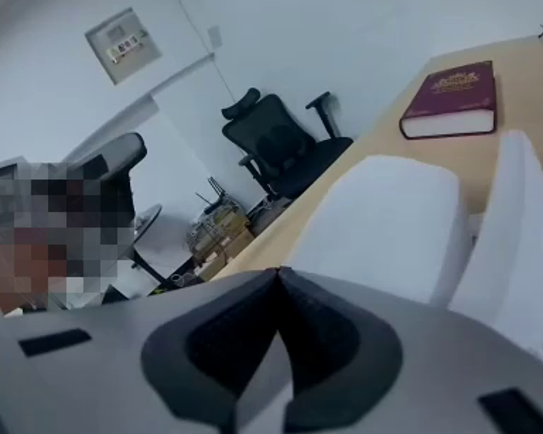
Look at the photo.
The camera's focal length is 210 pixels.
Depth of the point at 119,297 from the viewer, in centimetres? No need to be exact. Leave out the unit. 161
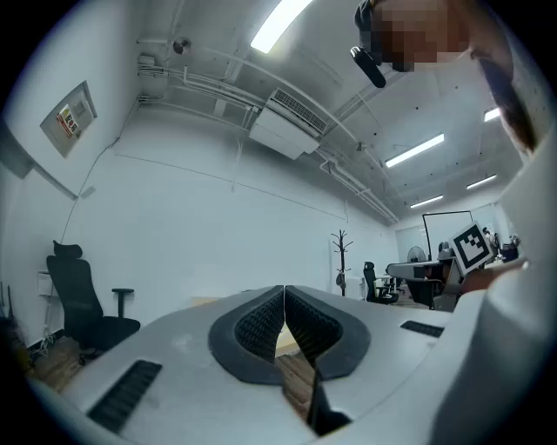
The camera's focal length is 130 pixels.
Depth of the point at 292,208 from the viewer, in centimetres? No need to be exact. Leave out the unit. 204
